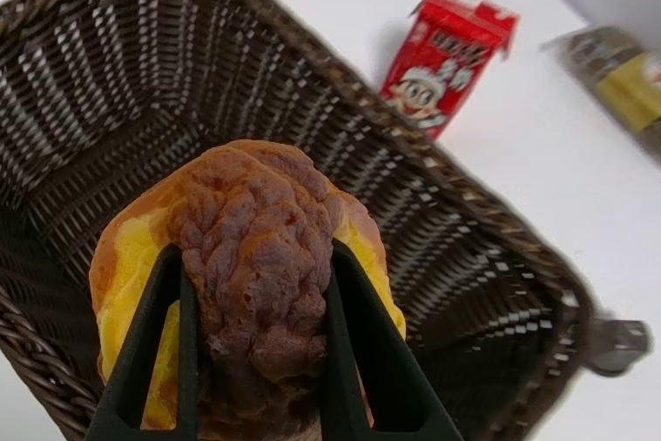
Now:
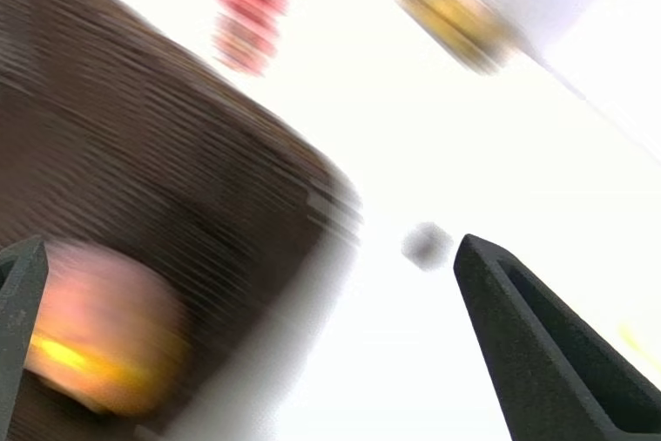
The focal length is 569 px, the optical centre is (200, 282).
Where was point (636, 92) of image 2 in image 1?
out of view
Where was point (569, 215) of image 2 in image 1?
out of view
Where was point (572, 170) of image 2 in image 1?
out of view
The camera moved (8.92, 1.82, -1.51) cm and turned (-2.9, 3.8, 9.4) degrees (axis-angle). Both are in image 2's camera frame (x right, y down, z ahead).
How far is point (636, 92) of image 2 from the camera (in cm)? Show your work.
Same point in image 1: out of view, so can't triangulate
Estimated depth ~ 36.3 cm
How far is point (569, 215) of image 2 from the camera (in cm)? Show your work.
Same point in image 1: out of view, so can't triangulate
Estimated depth ~ 39.2 cm
